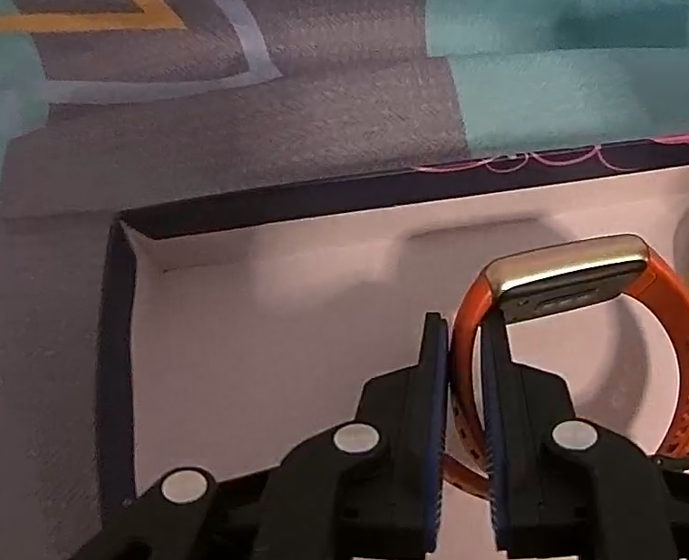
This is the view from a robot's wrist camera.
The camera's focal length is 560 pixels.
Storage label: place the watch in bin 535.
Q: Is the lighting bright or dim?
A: Dim
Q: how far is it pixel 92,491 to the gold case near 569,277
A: 5.3 inches
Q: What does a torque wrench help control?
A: How tightly a bolt is turned
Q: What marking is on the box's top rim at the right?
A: Pink curved lines
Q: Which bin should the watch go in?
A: The watch should go in bin 535.
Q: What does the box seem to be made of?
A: Cardboard
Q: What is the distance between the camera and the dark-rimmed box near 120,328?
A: 5.1 inches
